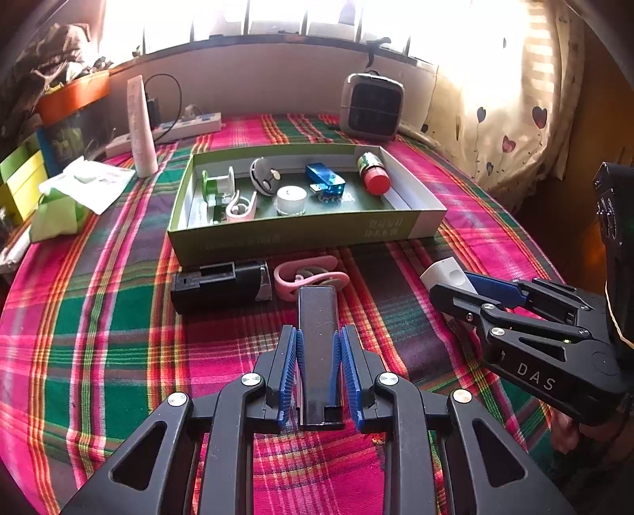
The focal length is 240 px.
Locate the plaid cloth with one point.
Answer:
(99, 317)

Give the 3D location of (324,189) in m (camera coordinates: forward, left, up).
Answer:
(0.246, -0.008, 0.083)

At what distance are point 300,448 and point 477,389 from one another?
0.407 feet

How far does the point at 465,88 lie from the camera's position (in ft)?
1.375

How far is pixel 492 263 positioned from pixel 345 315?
189mm

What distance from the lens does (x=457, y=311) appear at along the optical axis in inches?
5.13

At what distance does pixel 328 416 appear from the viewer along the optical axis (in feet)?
0.311

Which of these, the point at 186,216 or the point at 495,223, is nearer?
the point at 186,216

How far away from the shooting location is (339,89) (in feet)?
1.630

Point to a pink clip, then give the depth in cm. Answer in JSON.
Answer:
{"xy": [305, 277], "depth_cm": 16.3}

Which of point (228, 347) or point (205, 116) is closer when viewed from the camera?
point (228, 347)

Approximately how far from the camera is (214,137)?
0.368 m

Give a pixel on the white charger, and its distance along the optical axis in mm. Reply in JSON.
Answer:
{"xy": [444, 275], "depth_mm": 154}

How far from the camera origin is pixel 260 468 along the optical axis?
92mm

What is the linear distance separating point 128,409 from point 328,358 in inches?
5.01

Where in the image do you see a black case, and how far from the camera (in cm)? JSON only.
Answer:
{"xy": [220, 285], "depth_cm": 14.0}

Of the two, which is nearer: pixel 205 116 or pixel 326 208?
pixel 326 208

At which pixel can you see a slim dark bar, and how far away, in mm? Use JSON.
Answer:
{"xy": [318, 341], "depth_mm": 117}

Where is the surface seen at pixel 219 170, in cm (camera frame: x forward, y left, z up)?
(25.6, 11.4, 11.7)

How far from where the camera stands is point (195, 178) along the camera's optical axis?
0.795 feet

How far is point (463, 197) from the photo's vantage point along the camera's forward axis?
316 millimetres

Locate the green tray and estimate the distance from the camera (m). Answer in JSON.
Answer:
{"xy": [301, 234], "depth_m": 0.180}

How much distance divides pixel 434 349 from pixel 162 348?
18.1 centimetres
